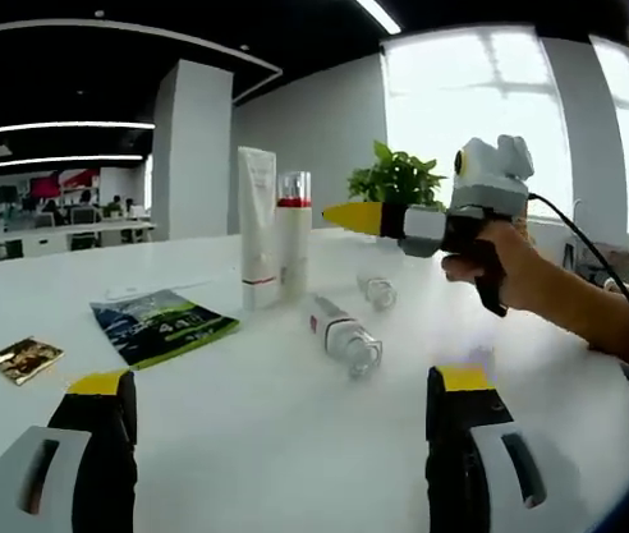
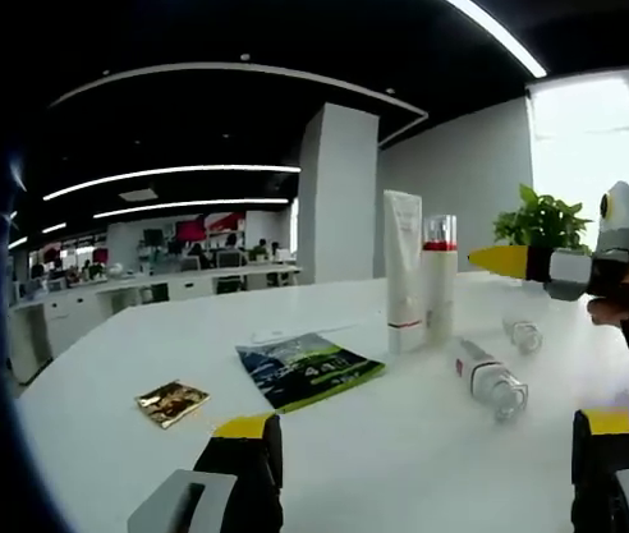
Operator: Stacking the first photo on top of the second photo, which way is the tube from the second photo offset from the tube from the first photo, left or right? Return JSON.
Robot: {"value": "right"}
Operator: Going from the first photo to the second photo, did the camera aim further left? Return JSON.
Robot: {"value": "yes"}
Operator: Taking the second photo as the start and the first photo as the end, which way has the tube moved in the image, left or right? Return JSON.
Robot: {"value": "left"}
